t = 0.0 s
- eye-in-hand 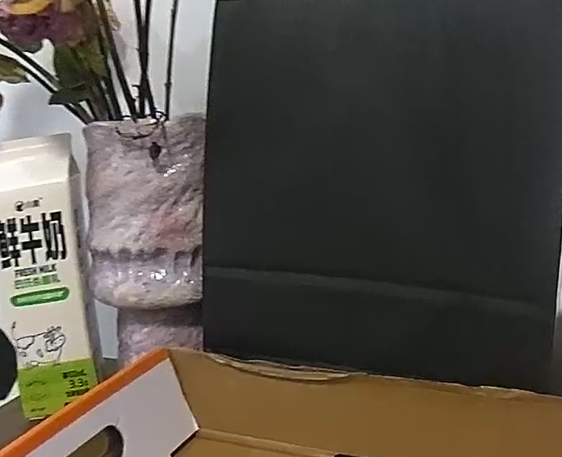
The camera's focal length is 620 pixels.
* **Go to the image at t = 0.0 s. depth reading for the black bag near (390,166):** 389 mm
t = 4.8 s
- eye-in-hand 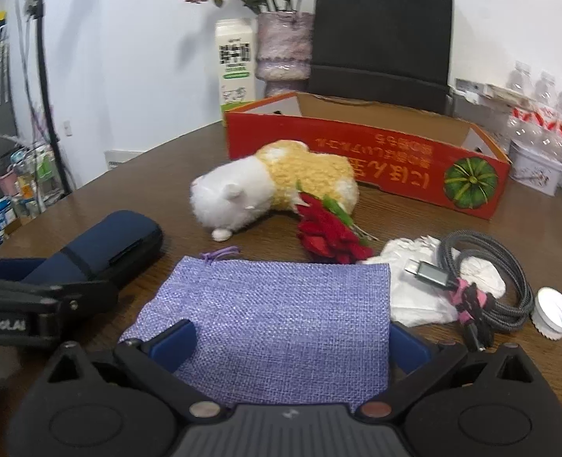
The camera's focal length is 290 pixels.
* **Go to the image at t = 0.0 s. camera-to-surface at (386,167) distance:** 391 mm
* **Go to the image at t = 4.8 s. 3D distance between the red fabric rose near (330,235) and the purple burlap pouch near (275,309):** 54 mm
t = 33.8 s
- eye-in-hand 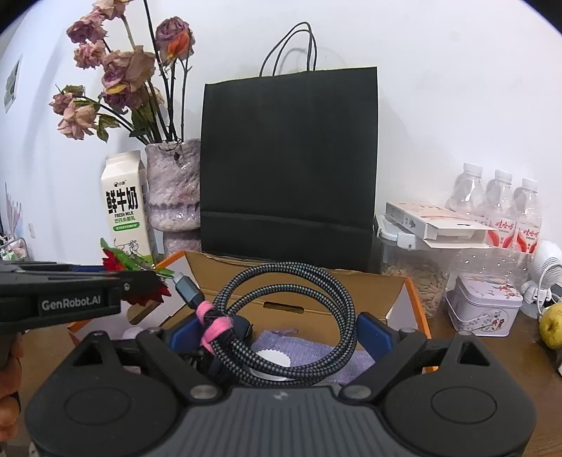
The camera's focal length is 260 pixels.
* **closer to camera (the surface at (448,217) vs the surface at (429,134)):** the surface at (448,217)
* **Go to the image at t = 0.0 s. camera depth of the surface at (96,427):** 364 mm
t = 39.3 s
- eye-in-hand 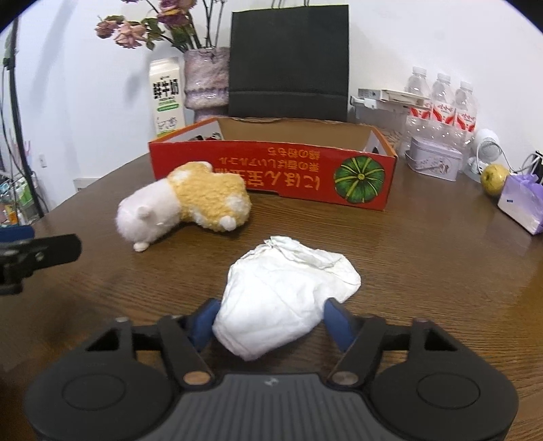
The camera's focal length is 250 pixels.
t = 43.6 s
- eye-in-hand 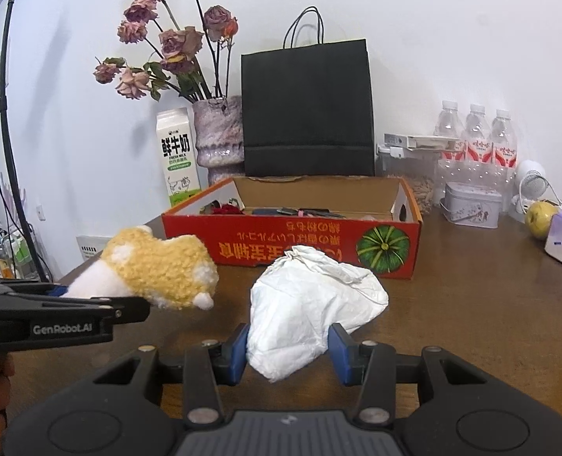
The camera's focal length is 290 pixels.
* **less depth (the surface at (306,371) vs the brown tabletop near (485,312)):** the surface at (306,371)
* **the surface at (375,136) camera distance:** 579 mm
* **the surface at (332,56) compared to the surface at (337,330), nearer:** the surface at (337,330)
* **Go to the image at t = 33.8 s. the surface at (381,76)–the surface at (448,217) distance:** 247 mm
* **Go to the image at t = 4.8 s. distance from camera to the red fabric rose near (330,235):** 170 mm
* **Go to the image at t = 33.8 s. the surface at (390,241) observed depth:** 299 mm
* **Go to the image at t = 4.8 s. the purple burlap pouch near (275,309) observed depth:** 154 mm
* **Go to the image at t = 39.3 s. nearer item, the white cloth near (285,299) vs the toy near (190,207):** the white cloth
